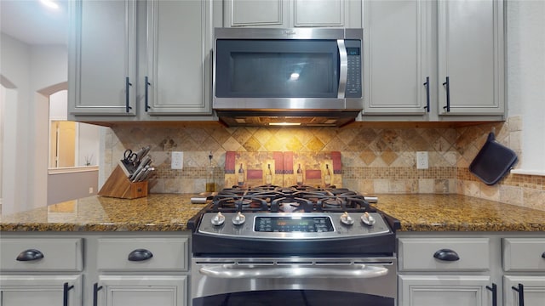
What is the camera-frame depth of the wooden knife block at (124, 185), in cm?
161.8
